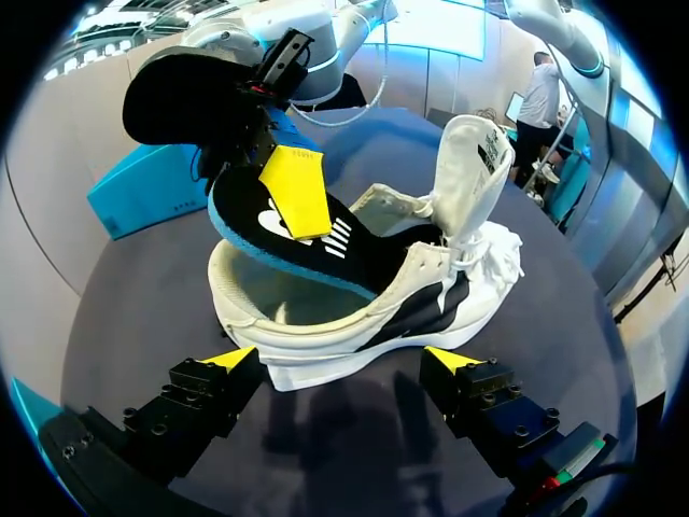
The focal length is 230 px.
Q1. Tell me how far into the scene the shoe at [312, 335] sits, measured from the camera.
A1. about 115 mm

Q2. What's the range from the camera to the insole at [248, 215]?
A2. about 79 mm

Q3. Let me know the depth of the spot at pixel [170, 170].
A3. about 278 mm

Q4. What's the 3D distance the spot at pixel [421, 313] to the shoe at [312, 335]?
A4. about 66 mm

